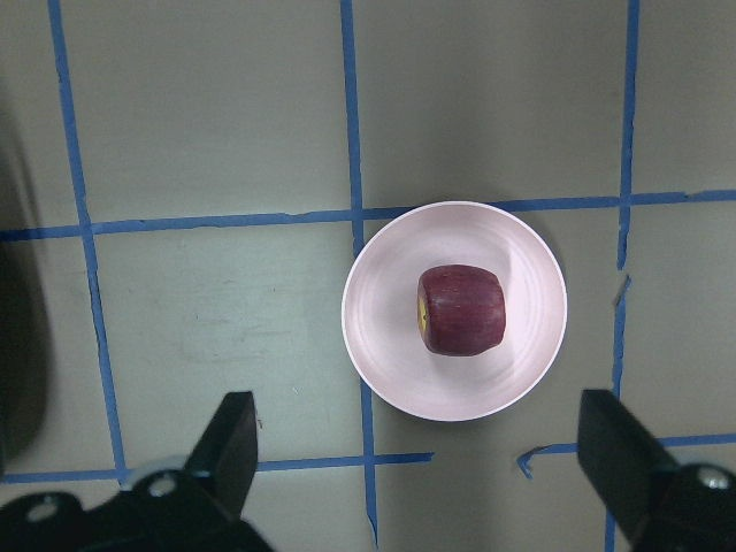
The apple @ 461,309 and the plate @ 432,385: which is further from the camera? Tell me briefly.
Farther: the plate
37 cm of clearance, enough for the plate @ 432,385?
Yes.
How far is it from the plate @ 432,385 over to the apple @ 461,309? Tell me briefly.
11.6 cm
